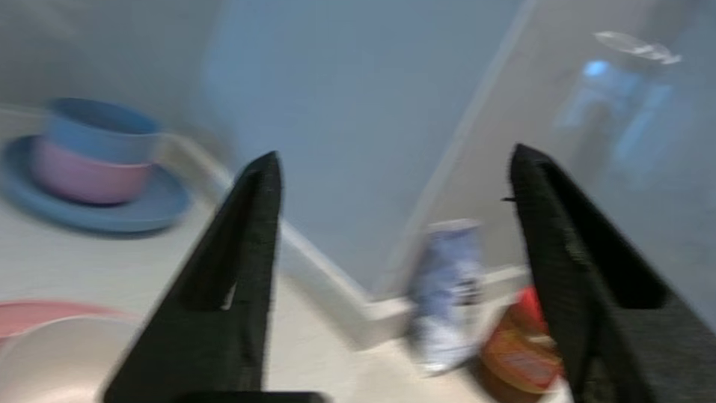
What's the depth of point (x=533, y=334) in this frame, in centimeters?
47.3 cm.
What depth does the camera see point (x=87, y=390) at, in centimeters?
30.8 cm.
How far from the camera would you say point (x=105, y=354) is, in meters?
0.320 m.
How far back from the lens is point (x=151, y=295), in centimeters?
41.8 cm.
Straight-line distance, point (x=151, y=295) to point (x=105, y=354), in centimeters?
10.1 cm.
